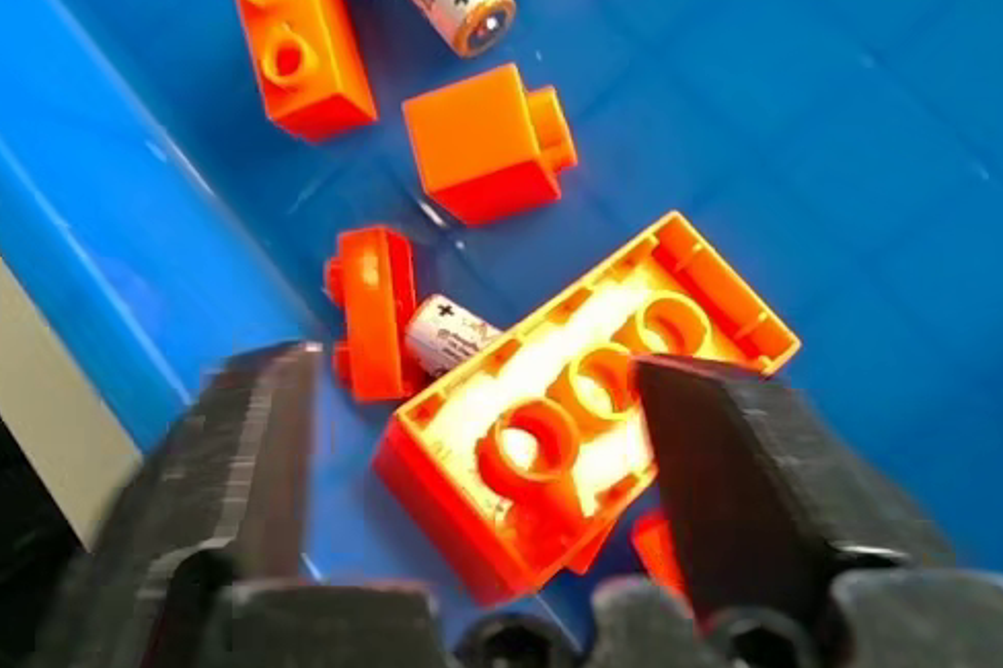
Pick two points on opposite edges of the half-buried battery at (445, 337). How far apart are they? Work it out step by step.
Real size ≈ 1.3 cm
Edge pixels: (423, 369), (466, 309)
Size in pixels = √((466 − 423)² + (369 − 309)²) = 74 px
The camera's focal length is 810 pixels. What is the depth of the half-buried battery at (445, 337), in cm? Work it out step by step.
Depth = focal length × real size / size in pixels = 810 × 1.3 / 74 = 14.2 cm
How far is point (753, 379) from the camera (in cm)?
8.9
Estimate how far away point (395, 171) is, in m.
0.16
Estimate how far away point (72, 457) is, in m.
0.17
